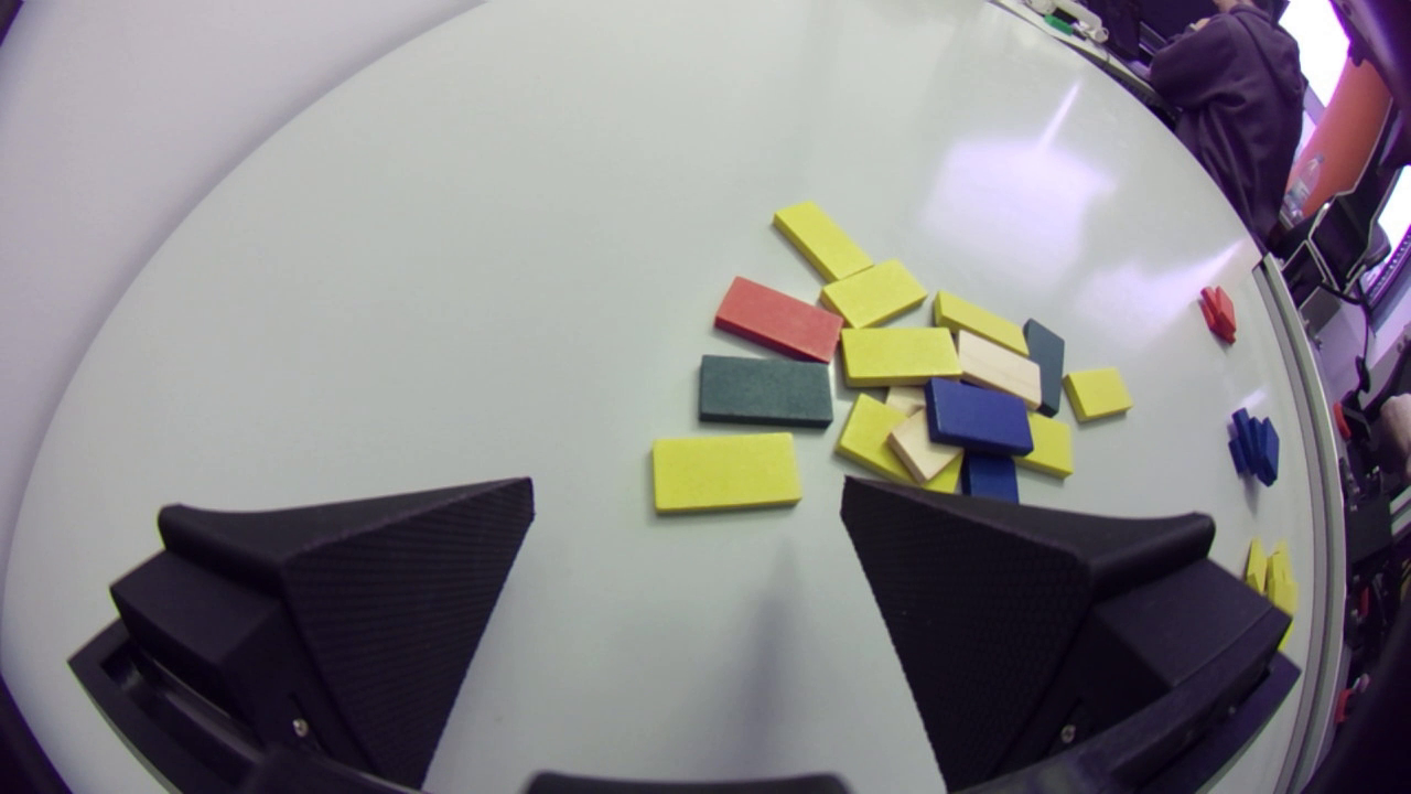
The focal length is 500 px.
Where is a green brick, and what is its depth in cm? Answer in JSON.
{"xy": [766, 390], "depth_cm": 15.4}
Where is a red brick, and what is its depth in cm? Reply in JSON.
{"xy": [778, 318], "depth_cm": 16.9}
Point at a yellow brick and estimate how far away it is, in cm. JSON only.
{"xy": [726, 470], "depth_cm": 14.0}
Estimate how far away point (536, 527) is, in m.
0.132
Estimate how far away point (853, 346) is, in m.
0.163
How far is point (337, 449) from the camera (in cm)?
13.8
